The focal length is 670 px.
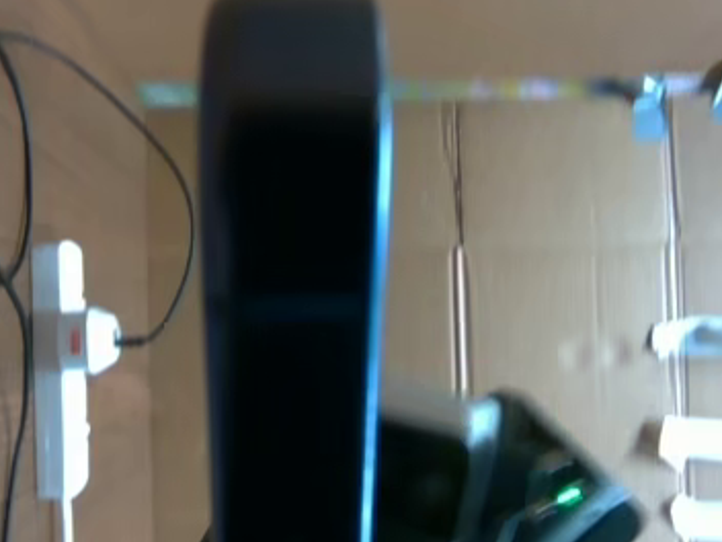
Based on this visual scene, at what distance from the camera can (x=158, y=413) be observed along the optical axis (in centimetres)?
92.0

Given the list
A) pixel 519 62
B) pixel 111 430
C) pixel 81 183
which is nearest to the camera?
pixel 81 183

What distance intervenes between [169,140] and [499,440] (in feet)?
2.74

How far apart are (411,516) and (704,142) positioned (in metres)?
0.95

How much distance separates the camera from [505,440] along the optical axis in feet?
0.71

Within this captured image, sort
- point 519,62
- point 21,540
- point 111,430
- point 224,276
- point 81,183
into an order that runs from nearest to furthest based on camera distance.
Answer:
point 224,276, point 21,540, point 81,183, point 111,430, point 519,62

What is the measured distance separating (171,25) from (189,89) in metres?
0.19

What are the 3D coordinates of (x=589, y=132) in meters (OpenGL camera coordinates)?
(0.320, 0.194, -0.983)

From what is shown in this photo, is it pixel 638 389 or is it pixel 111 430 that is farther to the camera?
pixel 638 389

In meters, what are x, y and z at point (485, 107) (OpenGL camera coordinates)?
(0.173, 0.230, -0.975)

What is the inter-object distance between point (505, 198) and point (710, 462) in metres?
0.47

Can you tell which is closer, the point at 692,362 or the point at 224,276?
the point at 224,276

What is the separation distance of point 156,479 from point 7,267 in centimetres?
53.5

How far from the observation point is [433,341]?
94.6 centimetres

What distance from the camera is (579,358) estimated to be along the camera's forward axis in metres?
0.96

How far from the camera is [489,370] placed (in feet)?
3.11

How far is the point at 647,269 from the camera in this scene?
0.97 m

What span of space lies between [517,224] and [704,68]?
318 millimetres

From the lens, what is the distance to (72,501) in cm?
57.8

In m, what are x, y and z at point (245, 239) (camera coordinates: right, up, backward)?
(-0.008, 0.002, -0.048)

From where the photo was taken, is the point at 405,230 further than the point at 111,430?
Yes

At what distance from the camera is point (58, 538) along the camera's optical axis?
21.16 inches

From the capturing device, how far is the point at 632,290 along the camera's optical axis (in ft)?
3.19
